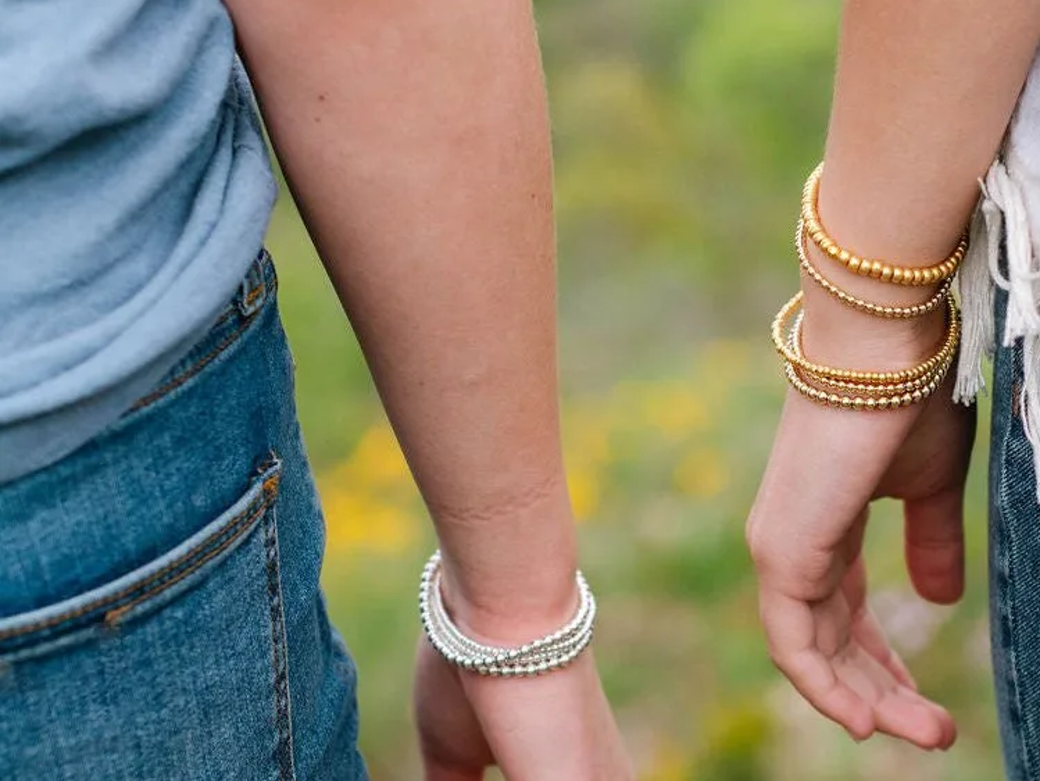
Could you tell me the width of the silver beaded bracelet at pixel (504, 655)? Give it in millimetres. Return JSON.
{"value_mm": 64}
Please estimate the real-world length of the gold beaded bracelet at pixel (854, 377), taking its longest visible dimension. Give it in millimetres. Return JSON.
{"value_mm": 67}
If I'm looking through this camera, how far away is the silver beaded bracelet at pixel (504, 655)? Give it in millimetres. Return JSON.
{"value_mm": 1050}
